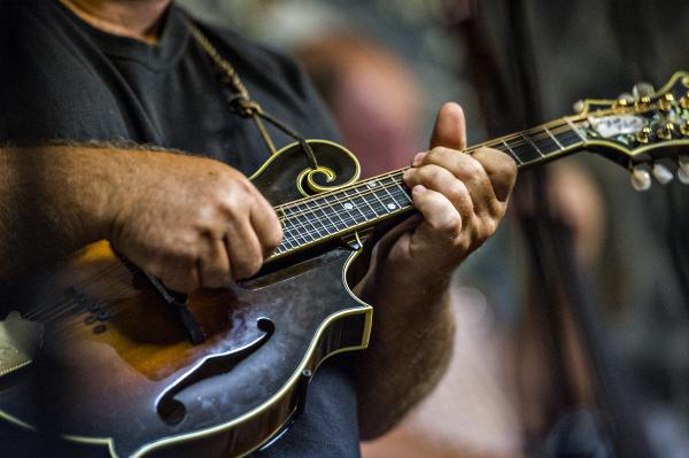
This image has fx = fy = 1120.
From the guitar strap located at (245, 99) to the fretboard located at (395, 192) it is 17.9 cm.
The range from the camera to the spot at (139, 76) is 89.9 cm.
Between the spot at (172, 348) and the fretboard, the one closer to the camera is the spot at (172, 348).
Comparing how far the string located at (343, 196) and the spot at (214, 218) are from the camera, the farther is the string located at (343, 196).
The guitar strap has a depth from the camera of 95.3 cm.
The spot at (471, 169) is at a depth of 84.1 cm.
